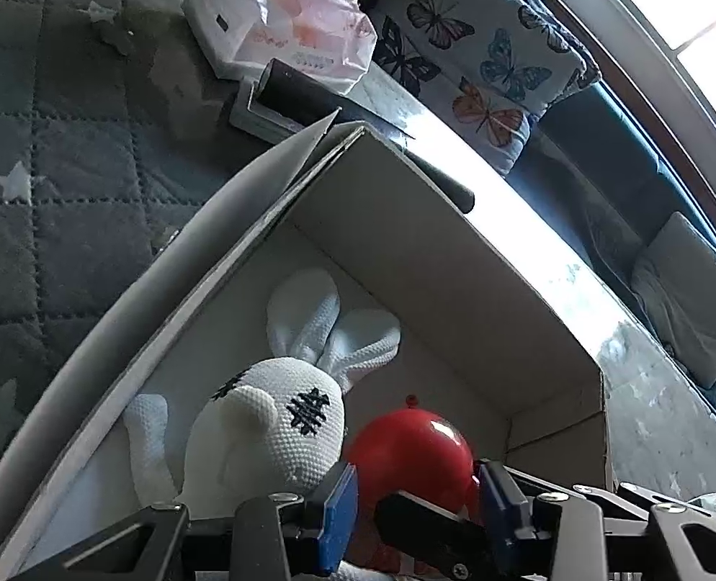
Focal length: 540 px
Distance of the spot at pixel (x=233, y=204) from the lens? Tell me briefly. About 16.1 centimeters.
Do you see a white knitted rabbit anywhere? Yes
